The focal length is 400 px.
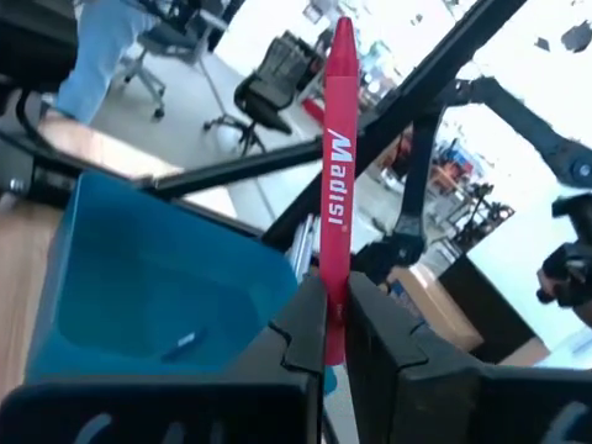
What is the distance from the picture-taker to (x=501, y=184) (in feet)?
12.951

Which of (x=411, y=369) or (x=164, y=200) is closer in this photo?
(x=411, y=369)

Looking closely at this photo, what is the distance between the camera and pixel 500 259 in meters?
3.050

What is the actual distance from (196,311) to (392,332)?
37.7 cm

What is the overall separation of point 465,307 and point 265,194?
1754 millimetres

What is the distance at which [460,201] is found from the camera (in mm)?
4111

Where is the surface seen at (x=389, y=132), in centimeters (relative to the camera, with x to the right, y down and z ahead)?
(11.2, -10.7, 48.0)

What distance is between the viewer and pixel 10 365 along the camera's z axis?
264 mm

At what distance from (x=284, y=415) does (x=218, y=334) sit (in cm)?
40.3

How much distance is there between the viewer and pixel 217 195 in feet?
2.106

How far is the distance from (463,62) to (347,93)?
415mm

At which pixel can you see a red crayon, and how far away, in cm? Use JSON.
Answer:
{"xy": [333, 185], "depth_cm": 9.3}

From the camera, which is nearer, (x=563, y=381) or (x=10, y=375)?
(x=563, y=381)

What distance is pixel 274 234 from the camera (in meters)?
0.544

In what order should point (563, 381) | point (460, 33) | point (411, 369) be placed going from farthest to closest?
1. point (460, 33)
2. point (411, 369)
3. point (563, 381)

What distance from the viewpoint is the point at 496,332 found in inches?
108.83

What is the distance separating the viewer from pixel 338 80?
88 mm

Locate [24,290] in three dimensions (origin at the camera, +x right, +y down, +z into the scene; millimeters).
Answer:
(-212, 53, 309)
